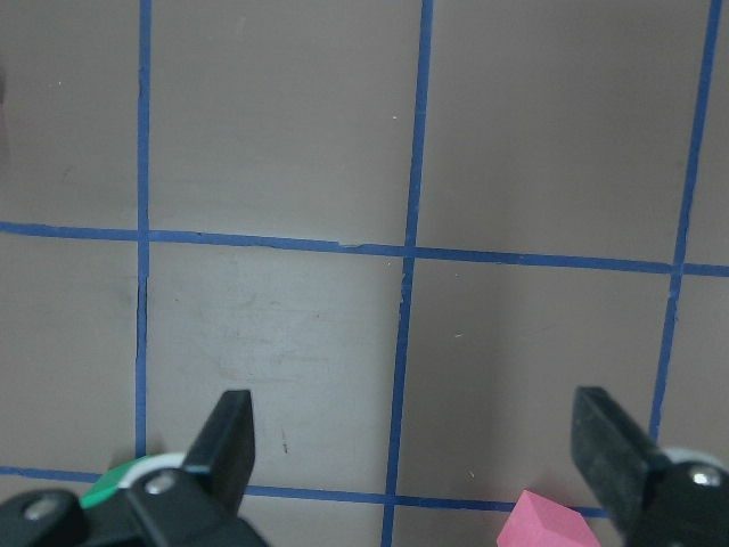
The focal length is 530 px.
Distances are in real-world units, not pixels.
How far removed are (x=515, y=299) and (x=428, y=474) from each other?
18.5cm

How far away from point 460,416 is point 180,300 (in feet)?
0.91

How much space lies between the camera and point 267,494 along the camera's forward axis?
1.666 ft

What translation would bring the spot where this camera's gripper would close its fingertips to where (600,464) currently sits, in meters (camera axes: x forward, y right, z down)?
(-0.033, 0.042, 0.007)

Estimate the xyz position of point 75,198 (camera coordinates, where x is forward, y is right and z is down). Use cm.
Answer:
(47.4, -26.6, -6.5)

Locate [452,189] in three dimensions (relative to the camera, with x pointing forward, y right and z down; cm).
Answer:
(46.8, 6.9, -7.2)

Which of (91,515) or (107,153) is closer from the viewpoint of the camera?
(91,515)

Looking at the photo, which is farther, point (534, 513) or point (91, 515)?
point (534, 513)

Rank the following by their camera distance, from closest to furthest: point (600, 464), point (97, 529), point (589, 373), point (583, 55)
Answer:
point (97, 529) → point (600, 464) → point (583, 55) → point (589, 373)

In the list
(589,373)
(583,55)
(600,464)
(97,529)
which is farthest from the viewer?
(589,373)

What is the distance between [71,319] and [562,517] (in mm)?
481

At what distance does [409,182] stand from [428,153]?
0.03 metres

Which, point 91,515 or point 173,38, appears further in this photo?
point 173,38

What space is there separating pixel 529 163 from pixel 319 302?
22.2 centimetres

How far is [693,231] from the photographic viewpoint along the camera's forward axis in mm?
468

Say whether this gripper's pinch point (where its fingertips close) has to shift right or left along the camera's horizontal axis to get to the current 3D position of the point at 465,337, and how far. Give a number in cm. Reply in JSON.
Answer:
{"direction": "right", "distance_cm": 7.2}

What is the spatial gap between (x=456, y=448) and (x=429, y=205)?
0.23 m

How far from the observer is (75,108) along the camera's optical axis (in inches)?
18.27

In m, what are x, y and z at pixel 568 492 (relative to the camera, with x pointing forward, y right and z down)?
(0.502, 0.184, 0.209)

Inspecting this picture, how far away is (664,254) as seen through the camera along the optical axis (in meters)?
0.47

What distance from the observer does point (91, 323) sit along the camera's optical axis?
1.602 feet

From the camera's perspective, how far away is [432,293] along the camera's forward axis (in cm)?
48.0

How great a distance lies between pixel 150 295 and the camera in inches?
19.07

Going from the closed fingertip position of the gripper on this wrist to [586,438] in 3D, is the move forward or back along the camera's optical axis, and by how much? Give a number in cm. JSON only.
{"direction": "back", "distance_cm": 2.4}

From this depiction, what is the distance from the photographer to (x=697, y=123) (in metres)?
0.46

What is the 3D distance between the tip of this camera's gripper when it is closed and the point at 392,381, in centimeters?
33.8

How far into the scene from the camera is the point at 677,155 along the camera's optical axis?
0.46 meters
